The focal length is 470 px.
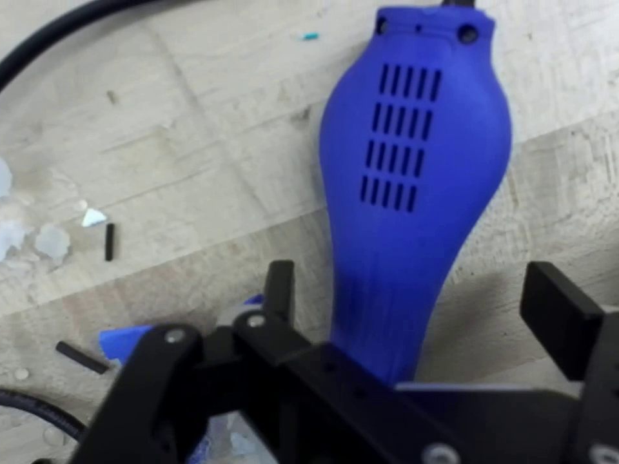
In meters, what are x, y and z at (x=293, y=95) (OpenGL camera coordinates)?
(-0.005, 0.046, -0.157)

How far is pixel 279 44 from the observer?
15.2cm

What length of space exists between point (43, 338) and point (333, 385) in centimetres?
14.5

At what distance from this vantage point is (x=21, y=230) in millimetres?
167

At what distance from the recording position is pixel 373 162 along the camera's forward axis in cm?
13.2

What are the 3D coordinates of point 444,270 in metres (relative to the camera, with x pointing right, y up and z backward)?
(0.041, -0.012, -0.140)

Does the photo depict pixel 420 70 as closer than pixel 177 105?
Yes

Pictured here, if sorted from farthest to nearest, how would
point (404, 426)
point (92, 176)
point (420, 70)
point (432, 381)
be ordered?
point (432, 381) → point (92, 176) → point (420, 70) → point (404, 426)

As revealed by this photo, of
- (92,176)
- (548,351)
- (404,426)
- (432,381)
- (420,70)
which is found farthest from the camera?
(432,381)

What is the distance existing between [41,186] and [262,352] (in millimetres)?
110

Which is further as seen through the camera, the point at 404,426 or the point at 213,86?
the point at 213,86

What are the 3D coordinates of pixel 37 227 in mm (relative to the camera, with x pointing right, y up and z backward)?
(-96, 2, -169)

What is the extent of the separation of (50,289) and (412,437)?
154mm

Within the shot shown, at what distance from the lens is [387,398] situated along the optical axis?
0.084m

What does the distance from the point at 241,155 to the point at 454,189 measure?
7.4cm

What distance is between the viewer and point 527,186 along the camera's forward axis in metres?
0.170

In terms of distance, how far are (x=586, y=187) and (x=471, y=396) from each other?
11.5cm

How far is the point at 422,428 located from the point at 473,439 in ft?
0.049

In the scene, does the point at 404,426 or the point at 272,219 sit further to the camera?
the point at 272,219

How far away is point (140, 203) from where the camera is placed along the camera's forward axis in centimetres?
16.8

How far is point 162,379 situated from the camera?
0.096m

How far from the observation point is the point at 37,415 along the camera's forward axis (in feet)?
0.615

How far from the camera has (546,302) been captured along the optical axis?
144 millimetres
